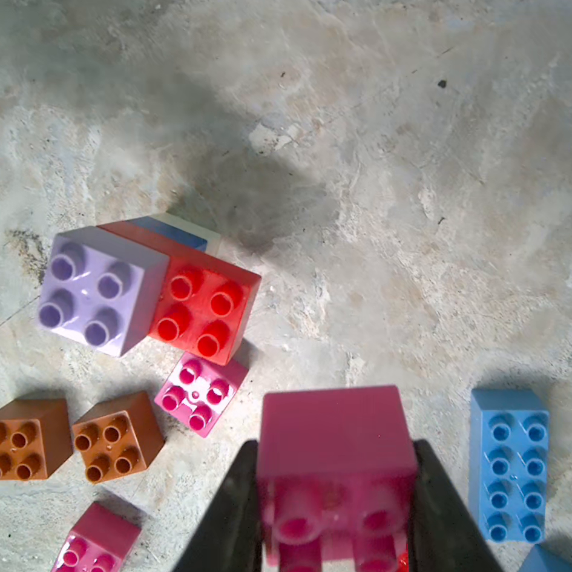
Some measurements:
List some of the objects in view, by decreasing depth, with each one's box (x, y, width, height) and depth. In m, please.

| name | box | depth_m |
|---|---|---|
| brown toy brick | [73, 392, 92, 91] | 0.200 |
| blue toy brick | [468, 389, 81, 155] | 0.193 |
| red toy brick | [99, 222, 162, 143] | 0.153 |
| purple toy brick | [38, 226, 131, 132] | 0.132 |

